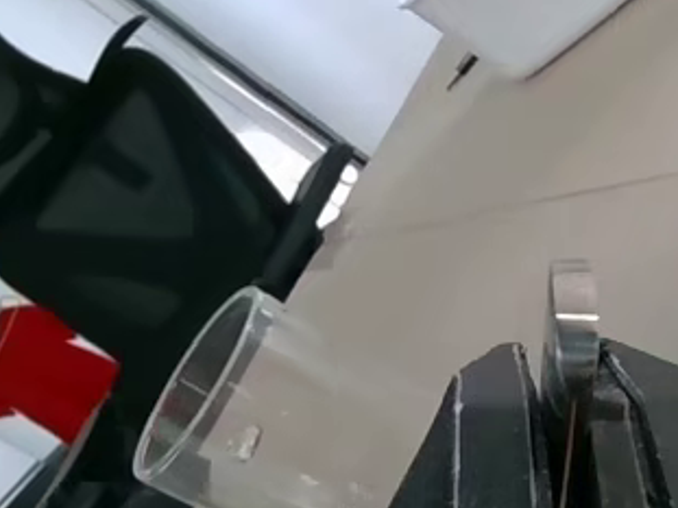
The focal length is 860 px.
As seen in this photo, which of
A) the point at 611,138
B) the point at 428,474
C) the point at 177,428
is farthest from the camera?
the point at 611,138

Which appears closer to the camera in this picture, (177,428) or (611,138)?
(177,428)

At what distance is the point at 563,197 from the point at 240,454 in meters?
0.22

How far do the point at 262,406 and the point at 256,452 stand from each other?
1.3 cm

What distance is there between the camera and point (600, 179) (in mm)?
373

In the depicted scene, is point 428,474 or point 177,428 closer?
point 428,474

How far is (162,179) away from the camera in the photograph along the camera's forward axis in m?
1.15

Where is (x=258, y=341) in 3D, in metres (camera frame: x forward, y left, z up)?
(0.247, 0.022, -0.025)

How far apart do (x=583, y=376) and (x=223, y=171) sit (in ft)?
3.45

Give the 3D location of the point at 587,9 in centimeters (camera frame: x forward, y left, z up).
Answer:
(46.1, -13.5, 13.3)

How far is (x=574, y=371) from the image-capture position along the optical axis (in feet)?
0.25

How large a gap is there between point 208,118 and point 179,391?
837 mm

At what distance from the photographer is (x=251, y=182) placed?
1099mm

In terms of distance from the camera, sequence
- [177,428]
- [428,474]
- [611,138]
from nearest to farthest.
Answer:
[428,474] → [177,428] → [611,138]

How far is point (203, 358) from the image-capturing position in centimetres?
27.7

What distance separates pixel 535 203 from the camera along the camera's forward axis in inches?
16.37

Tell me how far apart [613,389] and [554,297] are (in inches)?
0.42

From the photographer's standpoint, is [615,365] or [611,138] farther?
[611,138]

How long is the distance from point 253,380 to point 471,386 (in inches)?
6.63

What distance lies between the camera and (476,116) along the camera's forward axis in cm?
56.7

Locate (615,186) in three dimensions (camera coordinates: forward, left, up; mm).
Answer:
(358, -118, 29)

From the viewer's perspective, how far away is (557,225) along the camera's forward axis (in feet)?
1.25

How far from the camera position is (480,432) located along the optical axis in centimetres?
7.2
